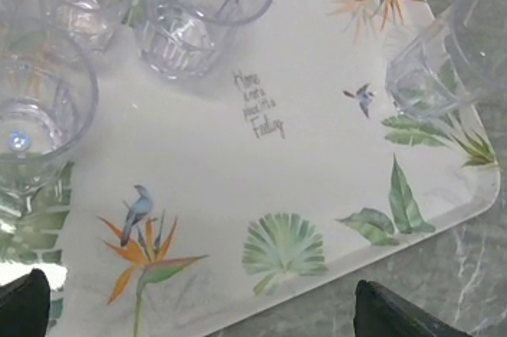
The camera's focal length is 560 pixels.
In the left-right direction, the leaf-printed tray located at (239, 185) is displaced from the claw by 0.6 inches right.
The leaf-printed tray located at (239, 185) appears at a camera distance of 16.6 inches.
